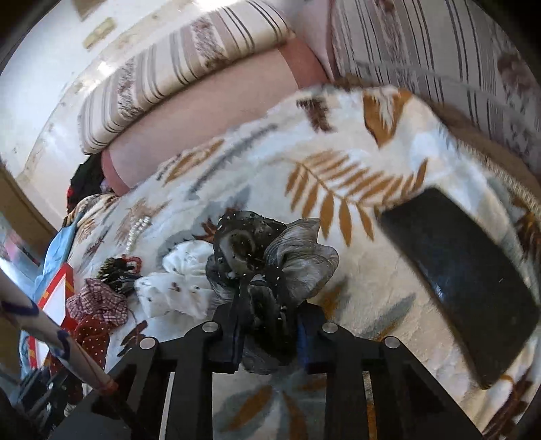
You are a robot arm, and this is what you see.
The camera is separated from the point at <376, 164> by 20.3cm.
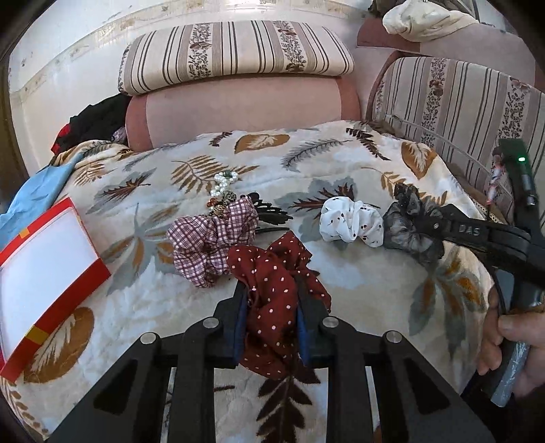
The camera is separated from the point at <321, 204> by 29.0cm.
